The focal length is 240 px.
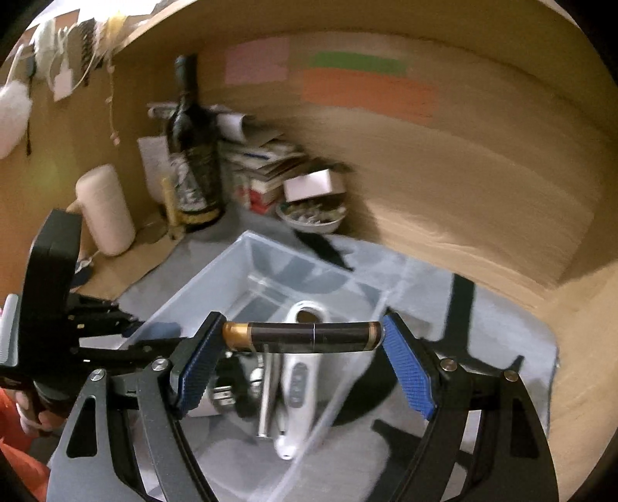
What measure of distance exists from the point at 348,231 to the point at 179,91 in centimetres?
35.1

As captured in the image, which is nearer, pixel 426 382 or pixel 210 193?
pixel 426 382

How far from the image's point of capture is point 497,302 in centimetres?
26.3

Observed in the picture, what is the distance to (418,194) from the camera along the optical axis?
12.73 inches

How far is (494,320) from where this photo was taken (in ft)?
0.810

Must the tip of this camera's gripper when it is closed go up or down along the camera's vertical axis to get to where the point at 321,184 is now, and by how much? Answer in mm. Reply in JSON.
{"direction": "up", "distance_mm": 137}

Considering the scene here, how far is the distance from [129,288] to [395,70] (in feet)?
1.584

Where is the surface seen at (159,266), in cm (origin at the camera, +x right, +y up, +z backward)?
(-21.4, -1.4, -31.1)

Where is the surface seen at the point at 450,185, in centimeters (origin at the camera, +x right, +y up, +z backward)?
(21.5, 10.4, -28.7)

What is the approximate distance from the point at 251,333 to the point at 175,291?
0.731ft

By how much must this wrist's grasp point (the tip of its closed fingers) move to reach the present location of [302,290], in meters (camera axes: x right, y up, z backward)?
(-0.002, -0.001, -0.133)

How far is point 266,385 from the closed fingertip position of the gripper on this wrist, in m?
0.094

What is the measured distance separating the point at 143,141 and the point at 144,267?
231 millimetres

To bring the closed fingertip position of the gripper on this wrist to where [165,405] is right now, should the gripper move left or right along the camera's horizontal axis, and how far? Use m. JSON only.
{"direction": "left", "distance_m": 0.042}

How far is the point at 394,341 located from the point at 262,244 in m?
0.180

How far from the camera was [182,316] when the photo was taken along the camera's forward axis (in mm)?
198

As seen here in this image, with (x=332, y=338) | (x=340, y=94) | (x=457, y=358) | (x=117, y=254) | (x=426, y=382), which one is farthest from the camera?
(x=117, y=254)

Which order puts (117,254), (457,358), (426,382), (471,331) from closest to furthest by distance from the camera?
(426,382) → (457,358) → (471,331) → (117,254)

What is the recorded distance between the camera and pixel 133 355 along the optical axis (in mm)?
127

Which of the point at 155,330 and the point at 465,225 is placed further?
the point at 465,225

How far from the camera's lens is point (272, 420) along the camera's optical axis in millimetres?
160

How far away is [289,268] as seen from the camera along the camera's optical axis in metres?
0.250

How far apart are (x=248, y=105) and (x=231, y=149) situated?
134 mm

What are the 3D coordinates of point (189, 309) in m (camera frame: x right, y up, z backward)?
(-0.107, -0.050, -0.204)

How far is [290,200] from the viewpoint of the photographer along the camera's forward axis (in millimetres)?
355

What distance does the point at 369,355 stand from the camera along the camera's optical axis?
23.0 cm

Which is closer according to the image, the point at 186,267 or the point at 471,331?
the point at 471,331
